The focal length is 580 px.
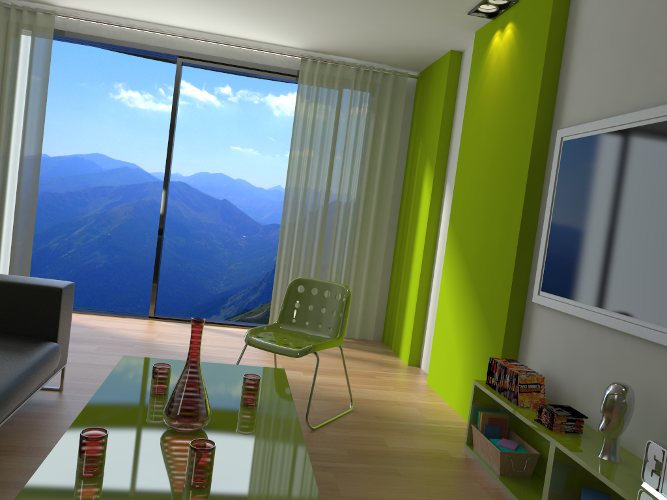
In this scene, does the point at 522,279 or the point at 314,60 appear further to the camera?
the point at 314,60

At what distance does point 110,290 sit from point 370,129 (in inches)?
297

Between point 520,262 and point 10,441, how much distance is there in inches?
105

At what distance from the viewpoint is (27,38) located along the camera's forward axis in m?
4.91

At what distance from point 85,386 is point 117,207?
323 inches

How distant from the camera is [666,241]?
7.26 feet

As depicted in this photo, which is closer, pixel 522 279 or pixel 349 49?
pixel 522 279

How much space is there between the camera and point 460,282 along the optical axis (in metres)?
3.97

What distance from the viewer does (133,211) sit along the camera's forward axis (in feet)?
36.4

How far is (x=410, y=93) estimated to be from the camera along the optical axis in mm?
5599

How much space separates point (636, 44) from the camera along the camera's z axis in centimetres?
257

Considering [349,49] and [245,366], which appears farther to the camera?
[349,49]

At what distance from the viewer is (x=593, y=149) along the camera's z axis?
9.00ft

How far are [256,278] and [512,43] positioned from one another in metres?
8.69

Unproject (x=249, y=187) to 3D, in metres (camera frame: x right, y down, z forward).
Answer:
(-1.67, -1.25, 11.52)

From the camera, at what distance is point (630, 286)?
2.38 meters

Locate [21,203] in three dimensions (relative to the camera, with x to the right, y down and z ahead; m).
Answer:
(-2.69, -0.40, 4.97)

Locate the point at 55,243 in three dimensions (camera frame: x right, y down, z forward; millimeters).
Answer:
(-5072, -125, 10546)

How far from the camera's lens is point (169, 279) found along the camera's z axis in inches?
448

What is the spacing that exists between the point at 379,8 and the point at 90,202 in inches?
329

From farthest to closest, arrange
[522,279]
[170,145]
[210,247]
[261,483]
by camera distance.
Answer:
[210,247], [170,145], [522,279], [261,483]

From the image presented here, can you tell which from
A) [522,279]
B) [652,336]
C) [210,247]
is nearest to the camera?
[652,336]

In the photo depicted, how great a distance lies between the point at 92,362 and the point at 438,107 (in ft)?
10.9
